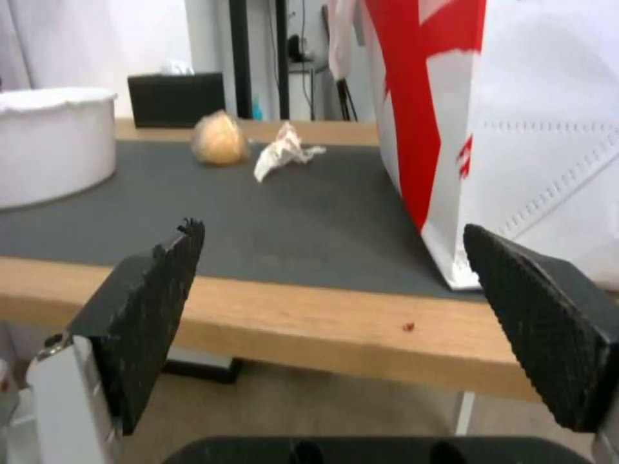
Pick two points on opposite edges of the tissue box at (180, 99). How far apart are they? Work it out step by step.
Physical span ≈ 23.3 cm
Opposite edges: (131, 101), (223, 99)
Span in pixels = √((223 - 131)² + (101 - 99)²) = 92 px
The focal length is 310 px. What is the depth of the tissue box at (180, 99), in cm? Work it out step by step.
Distance = focal length · physical span / span in pixels = 310 · 23.3 / 92 = 78.5 cm
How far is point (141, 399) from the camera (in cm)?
9.2
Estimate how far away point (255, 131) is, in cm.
75.1
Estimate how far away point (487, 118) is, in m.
0.212
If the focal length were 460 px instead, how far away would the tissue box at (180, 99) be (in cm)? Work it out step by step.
Distance = focal length · physical span / span in pixels = 460 · 23.3 / 92 = 116.5 cm
